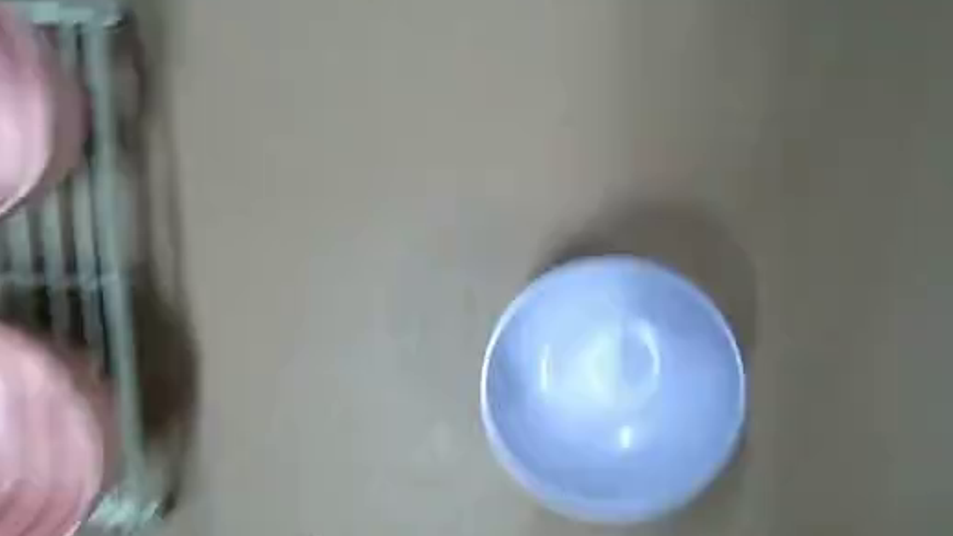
Question: how wide would u say the purple bowl is
Answer: about 14.2 centimetres

Question: Could you estimate how far the purple bowl is from the camera?
Answer: about 41.7 centimetres

